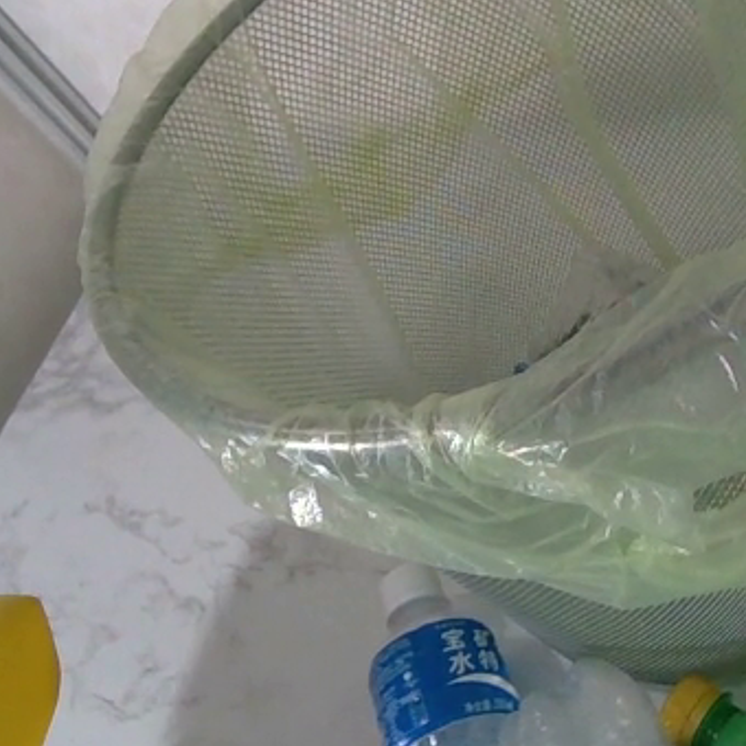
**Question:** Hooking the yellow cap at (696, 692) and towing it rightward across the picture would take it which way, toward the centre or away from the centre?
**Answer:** away from the centre

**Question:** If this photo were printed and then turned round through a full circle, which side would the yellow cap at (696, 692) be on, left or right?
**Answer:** right

